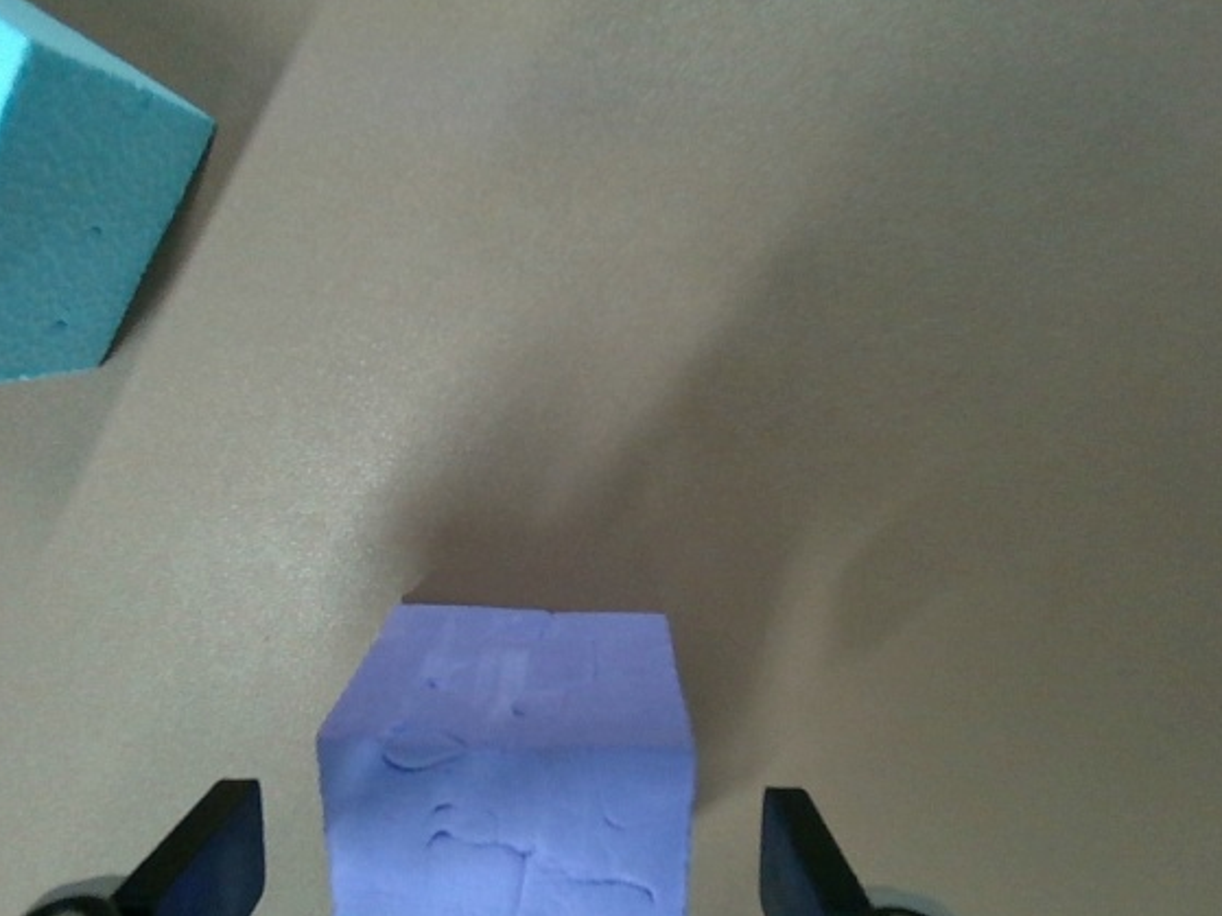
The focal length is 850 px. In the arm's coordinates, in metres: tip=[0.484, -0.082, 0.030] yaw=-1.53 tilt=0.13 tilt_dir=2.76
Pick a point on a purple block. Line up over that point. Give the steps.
Purple block: at (510, 840)
Spot straight below the gripper: (513, 830)
Error right in the picture ≈ 0.002 m
Error up in the picture ≈ 0.011 m
Picture right, in the arm's axes = (cos(yaw), sin(yaw)) = (cos(-1.53), sin(-1.53)) = (0.041, -0.999)
Picture up, in the arm's axes = (-sin(yaw), cos(yaw)) = (0.999, 0.041)
Move = error right · picture right + error up · picture up = 0.002 · (0.041, -0.999) + 0.011 · (0.999, 0.041) = (0.011, -0.002) m
Goal = tip + move = (0.484, -0.082) + (0.011, -0.002) = (0.495, -0.084) m
Distance to move = √(0.011² + (-0.002)²) = 0.011 m
Lined up before the move (within 0.02 m)? 0.011 < 0.02, so yes
